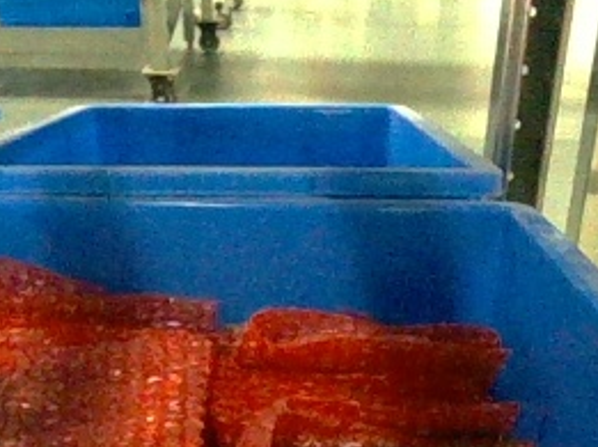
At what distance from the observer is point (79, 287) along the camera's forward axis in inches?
19.84

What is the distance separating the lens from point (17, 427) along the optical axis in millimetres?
403

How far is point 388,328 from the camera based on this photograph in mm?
462

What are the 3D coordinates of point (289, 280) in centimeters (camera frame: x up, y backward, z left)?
(-3.5, -54.6, 0.6)

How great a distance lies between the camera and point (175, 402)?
41.3 centimetres

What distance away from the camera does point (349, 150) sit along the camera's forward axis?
0.983m

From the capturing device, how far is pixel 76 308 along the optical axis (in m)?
0.494

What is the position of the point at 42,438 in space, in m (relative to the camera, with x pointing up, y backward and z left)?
(-0.095, -0.395, 0.113)

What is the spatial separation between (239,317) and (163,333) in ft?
0.266

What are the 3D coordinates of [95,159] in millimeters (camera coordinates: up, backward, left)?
(60, -920, 200)

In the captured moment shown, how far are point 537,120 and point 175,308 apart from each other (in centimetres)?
42.9

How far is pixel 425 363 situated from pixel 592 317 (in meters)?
0.113

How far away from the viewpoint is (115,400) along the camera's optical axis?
41.6cm

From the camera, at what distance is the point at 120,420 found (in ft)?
1.318

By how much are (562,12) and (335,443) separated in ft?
1.604

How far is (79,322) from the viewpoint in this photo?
493 mm
